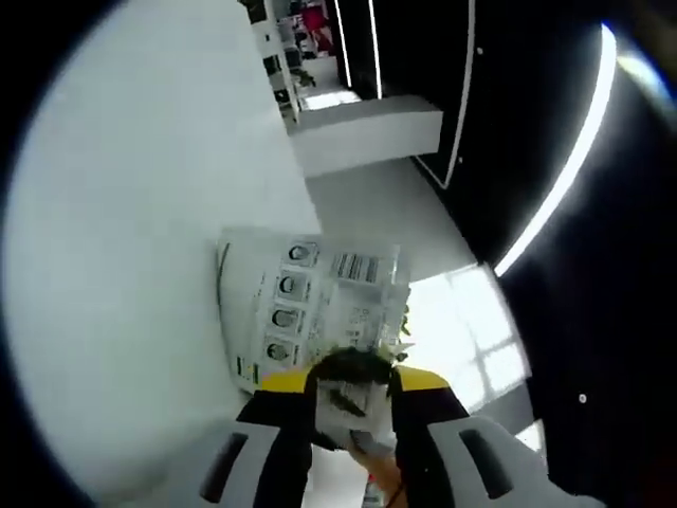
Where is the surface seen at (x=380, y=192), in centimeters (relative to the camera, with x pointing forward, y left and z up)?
(330.8, -48.2, 115.1)

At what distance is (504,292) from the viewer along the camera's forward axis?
2.436 metres

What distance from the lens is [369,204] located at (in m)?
3.206

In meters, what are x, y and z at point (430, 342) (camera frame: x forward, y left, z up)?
(2.389, -0.941, -0.877)

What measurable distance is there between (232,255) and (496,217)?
2.821 meters

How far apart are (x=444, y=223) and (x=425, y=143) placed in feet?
3.941

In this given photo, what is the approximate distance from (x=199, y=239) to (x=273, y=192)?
1.354 feet

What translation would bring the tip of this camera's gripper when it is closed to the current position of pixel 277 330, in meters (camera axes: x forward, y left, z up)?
(0.073, 0.064, -0.009)

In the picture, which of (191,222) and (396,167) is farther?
(396,167)

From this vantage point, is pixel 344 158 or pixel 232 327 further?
pixel 344 158

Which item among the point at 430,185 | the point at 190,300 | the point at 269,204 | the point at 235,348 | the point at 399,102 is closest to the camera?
the point at 190,300

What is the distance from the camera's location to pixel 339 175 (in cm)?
352.2

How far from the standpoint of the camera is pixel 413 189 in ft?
10.867

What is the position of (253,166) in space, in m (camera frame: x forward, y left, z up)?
(0.438, 0.216, 0.226)

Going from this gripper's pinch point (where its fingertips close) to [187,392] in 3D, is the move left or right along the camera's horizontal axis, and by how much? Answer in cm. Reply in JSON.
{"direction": "left", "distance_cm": 13.4}

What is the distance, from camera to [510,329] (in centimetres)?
231.4

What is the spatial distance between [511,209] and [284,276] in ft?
8.600

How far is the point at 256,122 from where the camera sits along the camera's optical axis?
49.0cm

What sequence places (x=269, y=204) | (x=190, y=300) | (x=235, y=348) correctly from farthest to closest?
(x=269, y=204)
(x=235, y=348)
(x=190, y=300)

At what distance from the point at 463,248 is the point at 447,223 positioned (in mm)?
435

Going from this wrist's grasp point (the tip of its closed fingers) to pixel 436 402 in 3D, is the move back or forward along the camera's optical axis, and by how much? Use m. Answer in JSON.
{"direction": "back", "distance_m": 0.057}

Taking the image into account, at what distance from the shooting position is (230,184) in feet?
1.015

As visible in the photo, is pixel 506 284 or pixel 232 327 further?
pixel 506 284

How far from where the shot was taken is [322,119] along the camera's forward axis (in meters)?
2.281

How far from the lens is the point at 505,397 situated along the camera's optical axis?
6.406ft

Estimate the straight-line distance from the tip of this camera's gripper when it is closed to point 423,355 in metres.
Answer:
2.559

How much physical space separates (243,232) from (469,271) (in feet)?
9.911
